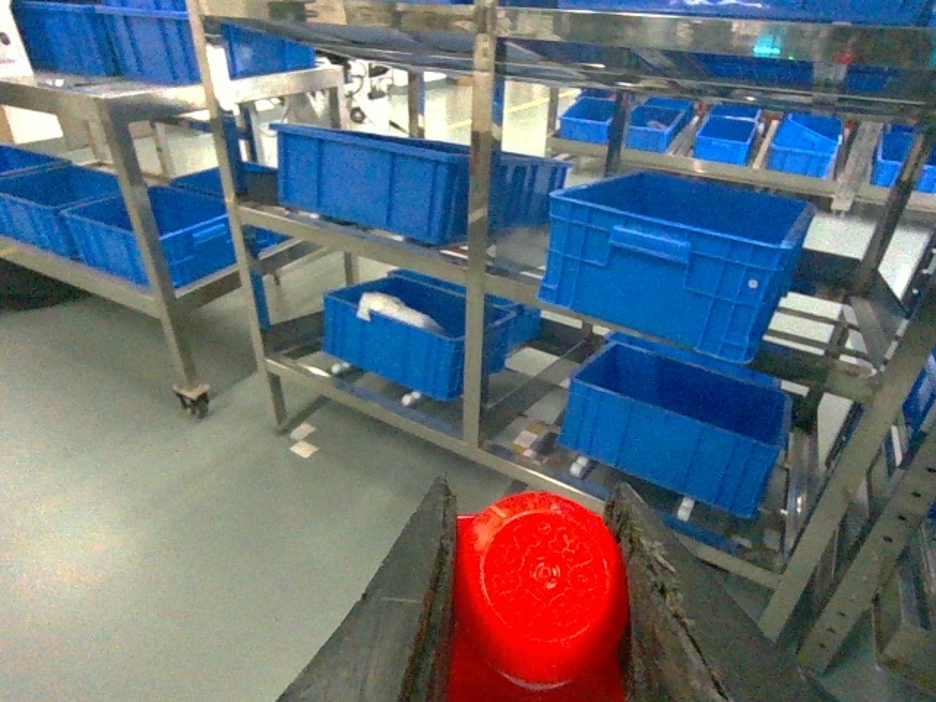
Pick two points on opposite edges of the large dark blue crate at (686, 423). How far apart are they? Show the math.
True size: about 41.1 cm
Opposite edges: (572, 379), (779, 459)
Apparent size = sqrt((779 - 572)^2 + (459 - 379)^2) = 222 px
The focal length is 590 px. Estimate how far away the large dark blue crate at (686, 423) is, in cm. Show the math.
Distance from the camera = focal length * true size / apparent size = 590 * 41.1 / 222 = 109.2 cm
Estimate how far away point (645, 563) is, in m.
0.077
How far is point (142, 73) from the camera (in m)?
1.603
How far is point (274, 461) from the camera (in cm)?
161.9
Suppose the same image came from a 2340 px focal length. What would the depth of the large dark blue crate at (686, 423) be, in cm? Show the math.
Distance from the camera = focal length * true size / apparent size = 2340 * 41.1 / 222 = 433.2 cm
